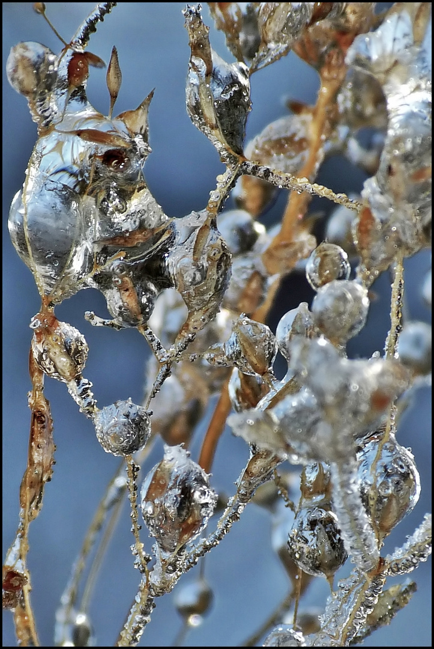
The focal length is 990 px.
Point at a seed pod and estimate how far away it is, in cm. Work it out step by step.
Pixel: (215, 89)
Edges: (190, 5), (235, 153)
Apparent size = sqrt((235 - 190)^2 + (153 - 5)^2) = 155 px
Real size ≈ 1.4 cm
Depth = focal length * real size / apparent size = 990 * 1.4 / 155 = 8.9 cm
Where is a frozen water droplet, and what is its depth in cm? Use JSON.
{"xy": [122, 428], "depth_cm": 9.3}
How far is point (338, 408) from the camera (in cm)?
7.4
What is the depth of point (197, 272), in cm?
9.1
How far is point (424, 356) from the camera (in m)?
0.116
